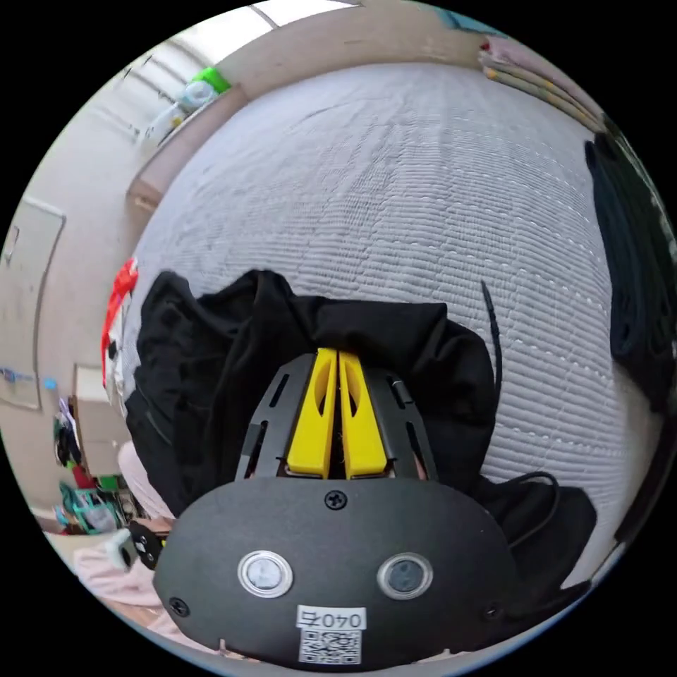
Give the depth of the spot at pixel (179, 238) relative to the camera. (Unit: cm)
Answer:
41.3 centimeters
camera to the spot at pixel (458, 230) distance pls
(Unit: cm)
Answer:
17.1 centimeters
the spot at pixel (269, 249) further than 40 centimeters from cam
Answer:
no
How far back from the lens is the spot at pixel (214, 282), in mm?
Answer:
297 millimeters
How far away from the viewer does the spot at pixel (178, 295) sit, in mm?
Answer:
268 millimeters
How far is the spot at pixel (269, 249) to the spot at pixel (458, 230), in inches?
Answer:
9.9 inches
